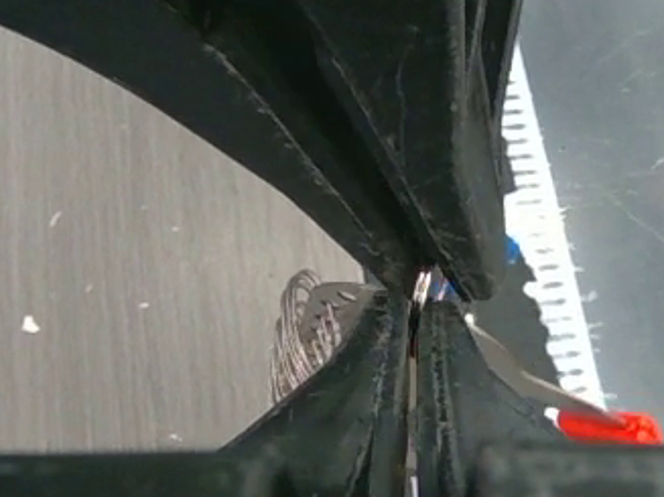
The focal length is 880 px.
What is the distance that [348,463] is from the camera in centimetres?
8.0

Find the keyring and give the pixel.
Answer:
[309,323]

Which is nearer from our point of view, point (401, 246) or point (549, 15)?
point (401, 246)

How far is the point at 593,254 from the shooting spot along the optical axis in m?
0.537

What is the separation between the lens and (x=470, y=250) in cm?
13.1

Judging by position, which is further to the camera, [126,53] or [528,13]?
[528,13]

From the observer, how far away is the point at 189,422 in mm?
502

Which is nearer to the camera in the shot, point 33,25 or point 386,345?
point 33,25

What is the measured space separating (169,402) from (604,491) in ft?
1.602

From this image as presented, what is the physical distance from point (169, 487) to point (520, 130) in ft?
1.815

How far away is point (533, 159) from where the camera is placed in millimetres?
559

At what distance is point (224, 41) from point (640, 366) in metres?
0.468

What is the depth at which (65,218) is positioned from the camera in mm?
541

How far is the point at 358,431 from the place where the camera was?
0.291 ft

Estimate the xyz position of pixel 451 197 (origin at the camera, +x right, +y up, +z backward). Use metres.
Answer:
(0.016, 0.007, -0.117)

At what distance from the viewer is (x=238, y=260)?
53.5 centimetres

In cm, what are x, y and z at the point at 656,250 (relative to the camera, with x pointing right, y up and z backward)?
(20.6, -0.1, -53.9)

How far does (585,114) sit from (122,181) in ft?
0.987
